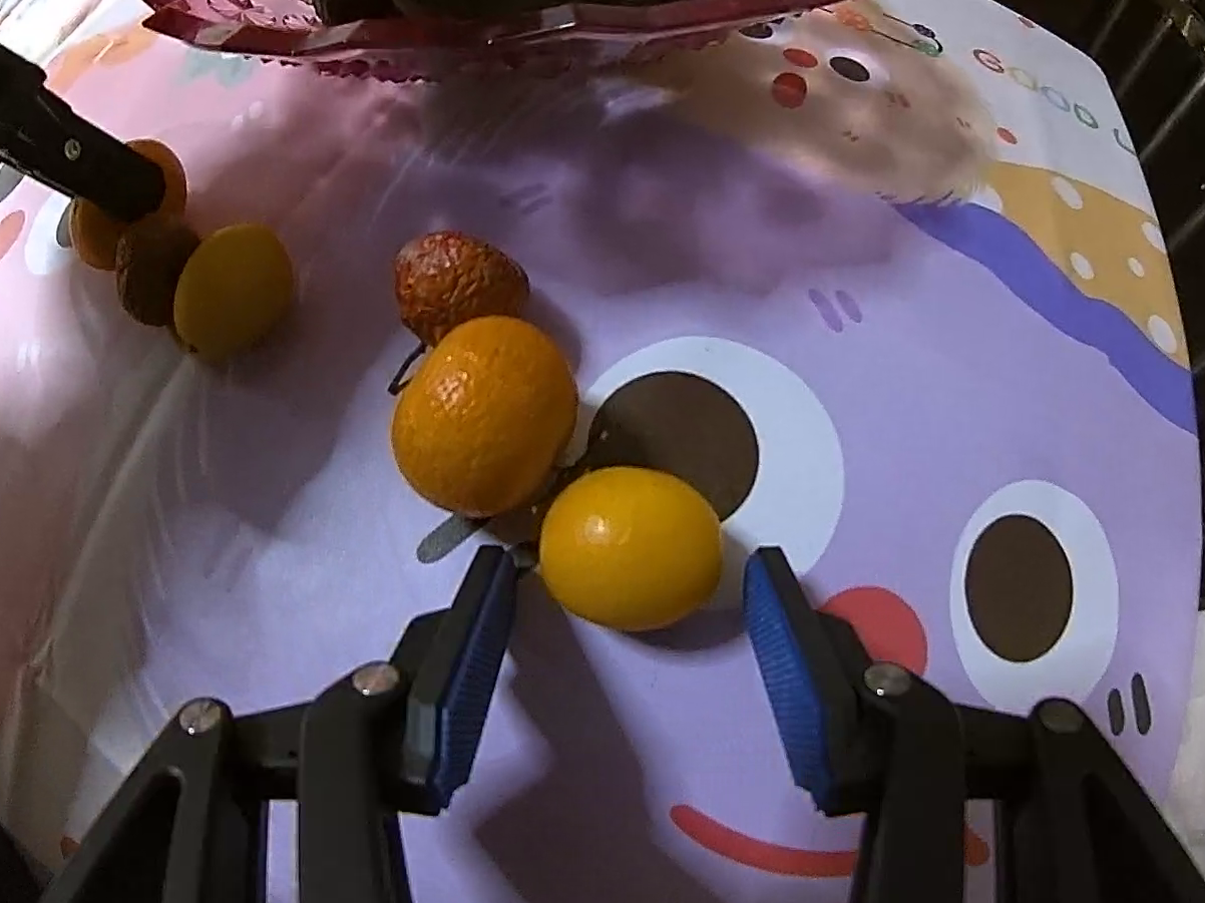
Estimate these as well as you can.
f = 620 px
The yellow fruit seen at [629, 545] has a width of 3cm.
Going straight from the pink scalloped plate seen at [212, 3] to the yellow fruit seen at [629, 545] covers 22cm.
